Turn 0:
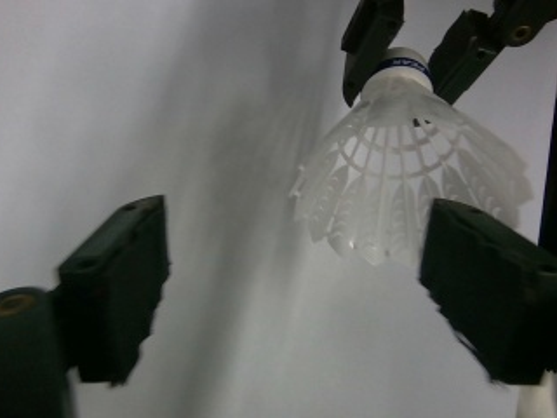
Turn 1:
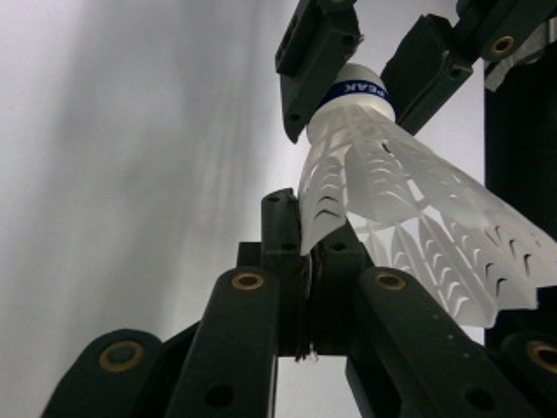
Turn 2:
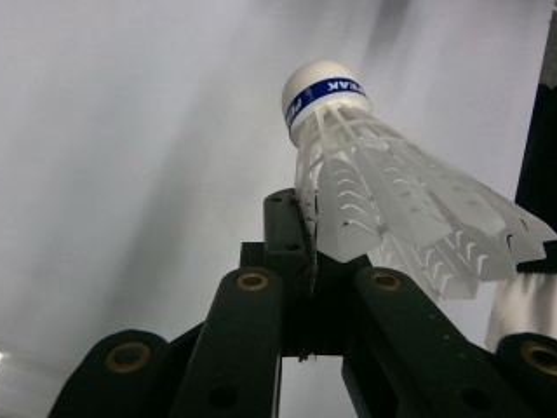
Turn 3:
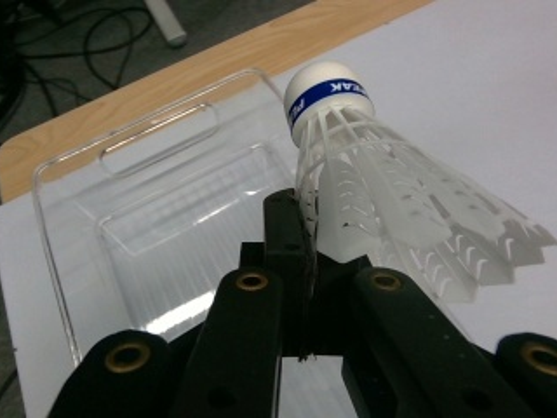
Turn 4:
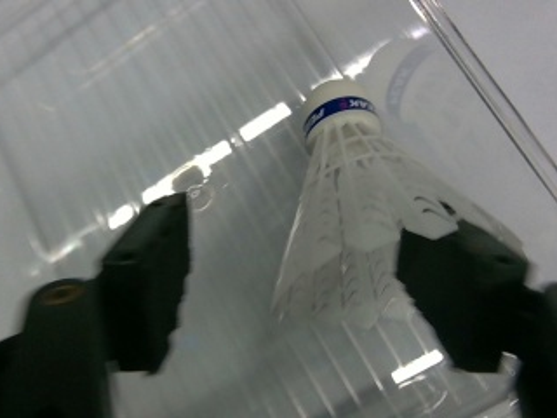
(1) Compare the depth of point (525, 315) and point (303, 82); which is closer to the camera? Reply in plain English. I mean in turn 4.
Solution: Point (525, 315) is the nearer one.
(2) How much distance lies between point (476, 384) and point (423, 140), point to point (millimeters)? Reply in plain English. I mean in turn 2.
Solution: roughly 259 millimetres
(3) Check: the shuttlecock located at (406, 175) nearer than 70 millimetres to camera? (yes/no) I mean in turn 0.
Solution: no
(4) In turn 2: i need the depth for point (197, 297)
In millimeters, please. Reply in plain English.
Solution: Estimated at 231 millimetres.
